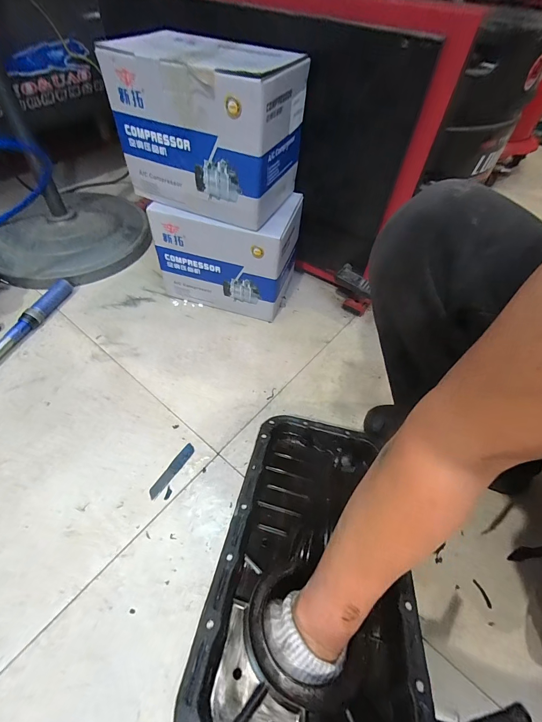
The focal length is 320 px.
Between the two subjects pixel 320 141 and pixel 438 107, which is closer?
pixel 438 107

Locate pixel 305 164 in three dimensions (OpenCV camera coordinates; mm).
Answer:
(72, -413, 674)

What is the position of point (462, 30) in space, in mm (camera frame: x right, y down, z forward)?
(260, -449, 435)

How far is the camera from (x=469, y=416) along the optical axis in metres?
0.204

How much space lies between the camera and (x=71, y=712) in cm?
35.9

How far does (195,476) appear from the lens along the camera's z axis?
1.732 feet

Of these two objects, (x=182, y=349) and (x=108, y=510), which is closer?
(x=108, y=510)

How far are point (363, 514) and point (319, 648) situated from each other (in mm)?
163

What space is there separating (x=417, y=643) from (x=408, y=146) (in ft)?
2.483

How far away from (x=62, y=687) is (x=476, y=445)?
0.521 meters

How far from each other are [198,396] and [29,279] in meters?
0.524

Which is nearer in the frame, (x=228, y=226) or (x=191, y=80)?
(x=191, y=80)

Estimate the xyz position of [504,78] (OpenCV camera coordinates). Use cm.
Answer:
(35.8, -43.3, 49.1)

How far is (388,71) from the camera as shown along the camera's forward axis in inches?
19.86

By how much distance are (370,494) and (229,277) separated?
0.543 m

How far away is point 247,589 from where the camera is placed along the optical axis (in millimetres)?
350

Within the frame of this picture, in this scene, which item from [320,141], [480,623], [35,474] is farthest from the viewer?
[320,141]

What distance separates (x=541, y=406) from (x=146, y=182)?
2.233 feet

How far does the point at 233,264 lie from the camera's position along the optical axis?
660mm

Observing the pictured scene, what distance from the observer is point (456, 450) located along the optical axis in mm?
220

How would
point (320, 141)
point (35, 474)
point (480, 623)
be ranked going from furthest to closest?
point (320, 141) > point (35, 474) > point (480, 623)

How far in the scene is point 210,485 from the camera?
0.521m

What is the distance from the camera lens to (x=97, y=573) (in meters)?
0.438
